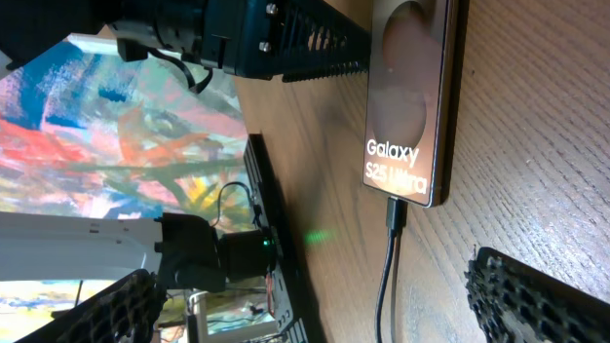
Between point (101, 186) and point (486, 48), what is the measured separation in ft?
3.860

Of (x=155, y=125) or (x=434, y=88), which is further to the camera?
(x=155, y=125)

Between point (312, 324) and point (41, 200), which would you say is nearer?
point (312, 324)

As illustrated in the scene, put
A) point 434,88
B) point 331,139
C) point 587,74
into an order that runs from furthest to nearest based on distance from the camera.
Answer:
point 331,139, point 434,88, point 587,74

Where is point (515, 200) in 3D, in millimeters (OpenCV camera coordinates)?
(105, 14, 157)

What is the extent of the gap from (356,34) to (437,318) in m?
0.192

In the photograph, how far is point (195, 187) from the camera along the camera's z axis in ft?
3.909

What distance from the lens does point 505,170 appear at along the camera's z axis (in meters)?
0.162

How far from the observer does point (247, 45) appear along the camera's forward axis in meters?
0.186

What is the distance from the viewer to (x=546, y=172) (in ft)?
0.475

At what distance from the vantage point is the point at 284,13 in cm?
19.3

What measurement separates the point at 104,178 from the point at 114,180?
0.030 metres

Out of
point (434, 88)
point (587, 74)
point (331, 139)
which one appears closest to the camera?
point (587, 74)

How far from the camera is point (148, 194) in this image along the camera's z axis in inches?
45.13

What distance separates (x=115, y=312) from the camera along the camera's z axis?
7.2cm

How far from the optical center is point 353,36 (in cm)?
20.5

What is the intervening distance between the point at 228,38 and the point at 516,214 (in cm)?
18.6

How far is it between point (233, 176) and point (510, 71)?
111.4 centimetres

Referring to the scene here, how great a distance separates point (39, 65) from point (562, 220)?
933mm

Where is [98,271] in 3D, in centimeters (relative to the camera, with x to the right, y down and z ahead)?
(-20.4, 9.9, 30.9)

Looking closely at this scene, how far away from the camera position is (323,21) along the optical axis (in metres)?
0.198

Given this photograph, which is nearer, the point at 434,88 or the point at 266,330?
the point at 434,88

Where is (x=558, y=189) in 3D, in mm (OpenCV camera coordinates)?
(113, 8, 140)
